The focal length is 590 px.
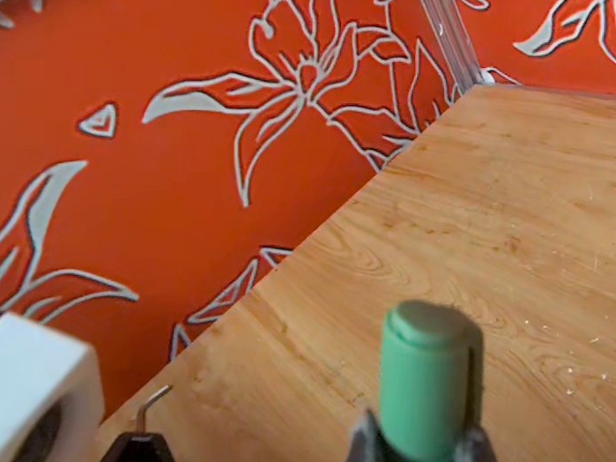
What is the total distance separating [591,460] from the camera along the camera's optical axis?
408mm

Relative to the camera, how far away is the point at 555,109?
72.5 cm

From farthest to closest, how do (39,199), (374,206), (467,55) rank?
(467,55), (374,206), (39,199)

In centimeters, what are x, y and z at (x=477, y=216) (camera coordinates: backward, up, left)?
(-66.1, 1.7, -19.5)

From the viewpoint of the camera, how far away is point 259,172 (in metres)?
0.821

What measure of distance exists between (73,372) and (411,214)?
62.3 centimetres

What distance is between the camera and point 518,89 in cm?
82.3

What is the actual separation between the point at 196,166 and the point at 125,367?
0.782 ft

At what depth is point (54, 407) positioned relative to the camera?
134 millimetres

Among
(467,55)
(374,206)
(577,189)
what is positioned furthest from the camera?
(467,55)

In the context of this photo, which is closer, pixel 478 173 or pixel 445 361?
pixel 445 361

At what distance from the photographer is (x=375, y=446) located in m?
0.092

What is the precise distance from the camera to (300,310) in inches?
28.05

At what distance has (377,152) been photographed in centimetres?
89.9

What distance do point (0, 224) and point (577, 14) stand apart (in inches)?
27.49

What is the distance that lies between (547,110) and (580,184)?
0.171m

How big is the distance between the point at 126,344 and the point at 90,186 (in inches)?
7.35

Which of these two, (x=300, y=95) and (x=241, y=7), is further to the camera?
(x=300, y=95)

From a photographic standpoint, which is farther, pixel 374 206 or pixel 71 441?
pixel 374 206

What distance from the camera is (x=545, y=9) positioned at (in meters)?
0.716

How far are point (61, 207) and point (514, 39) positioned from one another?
615 mm

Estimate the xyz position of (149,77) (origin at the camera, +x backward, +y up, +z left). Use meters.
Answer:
(-0.728, 0.175, 0.181)

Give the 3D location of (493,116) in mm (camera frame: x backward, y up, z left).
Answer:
(-793, 151, -261)
